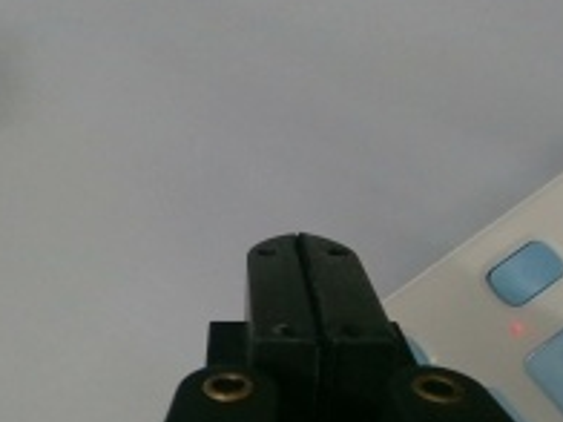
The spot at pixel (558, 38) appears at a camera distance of 8.7 inches.
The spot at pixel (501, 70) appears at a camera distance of 8.6 inches.
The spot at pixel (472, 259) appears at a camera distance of 6.4 inches.
